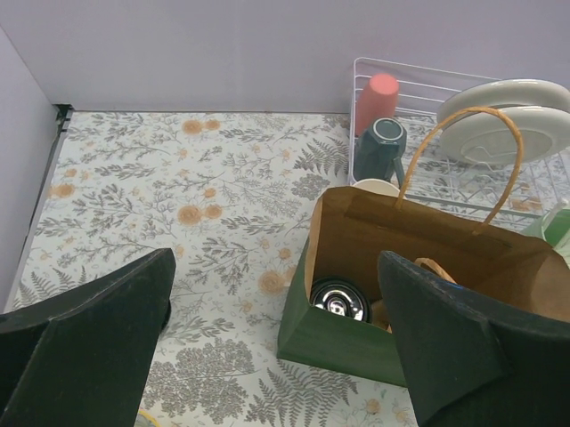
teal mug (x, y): (383, 143)
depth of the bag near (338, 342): 319 millimeters
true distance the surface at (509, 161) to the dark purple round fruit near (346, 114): no dark purple round fruit visible
